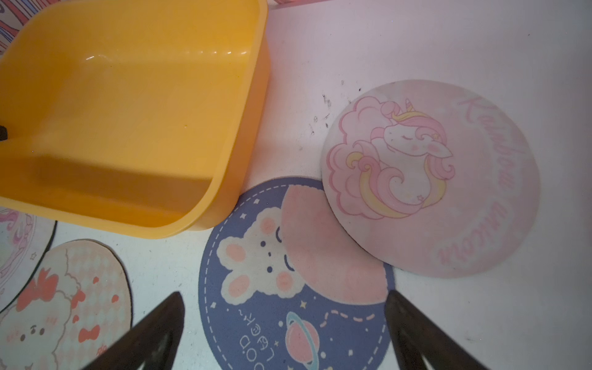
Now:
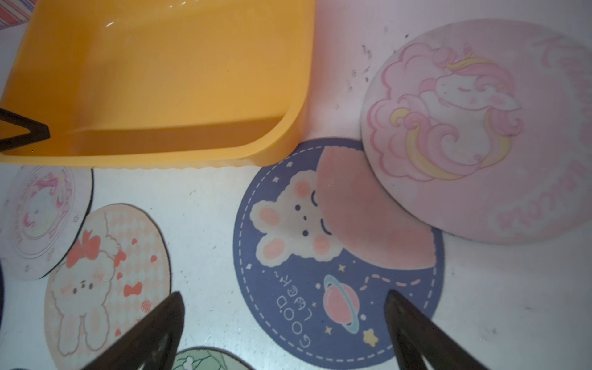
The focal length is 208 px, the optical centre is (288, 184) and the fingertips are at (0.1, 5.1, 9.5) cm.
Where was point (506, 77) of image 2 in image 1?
[440, 129]
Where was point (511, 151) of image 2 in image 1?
[446, 193]
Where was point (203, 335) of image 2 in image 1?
out of view
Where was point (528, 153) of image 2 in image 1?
[460, 195]
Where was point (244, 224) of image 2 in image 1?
[211, 260]
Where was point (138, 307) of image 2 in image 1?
[92, 354]
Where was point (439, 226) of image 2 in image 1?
[390, 262]
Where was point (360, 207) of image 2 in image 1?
[321, 243]
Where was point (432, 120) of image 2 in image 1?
[381, 164]
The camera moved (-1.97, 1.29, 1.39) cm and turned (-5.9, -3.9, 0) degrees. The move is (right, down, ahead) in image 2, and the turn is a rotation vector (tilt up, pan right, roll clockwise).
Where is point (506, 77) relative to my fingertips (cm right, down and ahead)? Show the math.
Match in image 1: (440, 129)
Lens distortion: small
Without the rotation = (440, 129) rotated by (5.9, 3.9, 0) degrees = (469, 101)
Shift in x = 469 - 506 = -37 px
Pixels from centre = 469 - 288 = 181 px
Depth = (focal length * move right - pixels from centre * move ahead) / shift = (208 * (-1.97) - 181 * 1.39) / (-37) = (-409.76 - 251.59) / (-37) = -661.35 / (-37) = 17.9 cm
Right of the camera ≈ 19.0 cm
Down from the camera ≈ -8.7 cm
From the fingertips = (right, down, depth) - fingertips = (19.0, -8.7, 17.9) - (0.1, 5.1, 9.5) = (18.9, -13.8, 8.4) cm
Would closing now pinch that exact spot? no
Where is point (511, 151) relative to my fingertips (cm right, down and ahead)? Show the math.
Match in image 1: (446, 193)
Lens distortion: small
Without the rotation = (446, 193) rotated by (5.9, 3.9, 0) degrees = (470, 171)
Shift in x = 470 - 511 = -41 px
Pixels from centre = 470 - 288 = 182 px
Depth = (focal length * move right - pixels from centre * move ahead) / shift = (208 * (-1.97) - 182 * 1.39) / (-41) = (-409.76 - 252.98) / (-41) = -662.74 / (-41) = 16.2 cm
Right of the camera ≈ 17.5 cm
Down from the camera ≈ -2.4 cm
From the fingertips = (right, down, depth) - fingertips = (17.5, -2.4, 16.2) - (0.1, 5.1, 9.5) = (17.4, -7.5, 6.7) cm
Would closing now pinch that exact spot? no
